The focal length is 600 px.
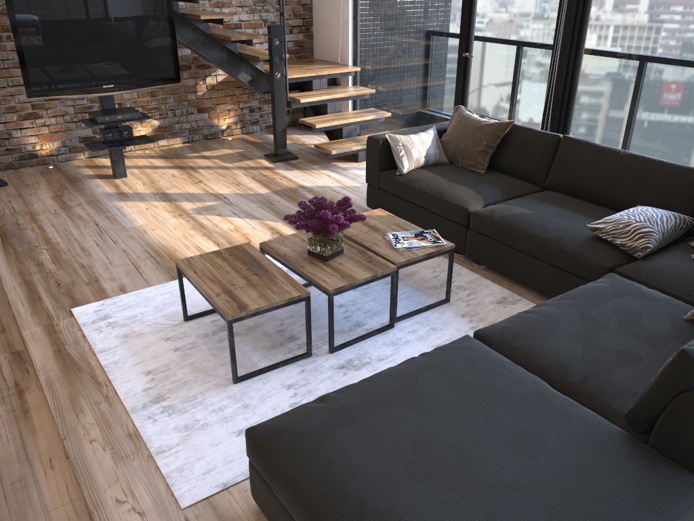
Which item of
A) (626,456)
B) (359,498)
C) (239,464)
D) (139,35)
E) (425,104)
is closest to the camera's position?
(359,498)

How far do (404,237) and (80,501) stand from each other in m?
1.94

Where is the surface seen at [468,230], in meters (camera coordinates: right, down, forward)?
(0.75, -0.24, 3.71)

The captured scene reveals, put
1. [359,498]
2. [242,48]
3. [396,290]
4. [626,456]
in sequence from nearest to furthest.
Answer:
[359,498], [626,456], [396,290], [242,48]

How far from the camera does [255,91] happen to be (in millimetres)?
6110

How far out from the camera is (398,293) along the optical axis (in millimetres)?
3411

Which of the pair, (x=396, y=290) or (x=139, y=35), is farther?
(x=139, y=35)

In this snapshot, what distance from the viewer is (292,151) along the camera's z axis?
605 centimetres

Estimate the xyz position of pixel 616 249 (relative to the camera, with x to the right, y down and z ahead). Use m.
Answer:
(1.38, -0.10, 3.09)

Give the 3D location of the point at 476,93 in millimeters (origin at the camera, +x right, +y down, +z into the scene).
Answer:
(1093, -1486, 5086)

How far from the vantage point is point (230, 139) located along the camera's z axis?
6.48m

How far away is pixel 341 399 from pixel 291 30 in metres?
5.49

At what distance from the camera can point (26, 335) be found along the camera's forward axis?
3.03 metres

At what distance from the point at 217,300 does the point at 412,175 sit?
1995 millimetres

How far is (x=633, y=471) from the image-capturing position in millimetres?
1725

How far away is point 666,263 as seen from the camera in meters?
2.90

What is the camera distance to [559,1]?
4.21m

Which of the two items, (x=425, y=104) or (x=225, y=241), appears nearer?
(x=225, y=241)

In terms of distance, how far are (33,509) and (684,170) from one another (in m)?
3.48

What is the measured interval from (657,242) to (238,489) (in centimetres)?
230

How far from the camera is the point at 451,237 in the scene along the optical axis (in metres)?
3.86

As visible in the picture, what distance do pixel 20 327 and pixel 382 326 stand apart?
1866 mm
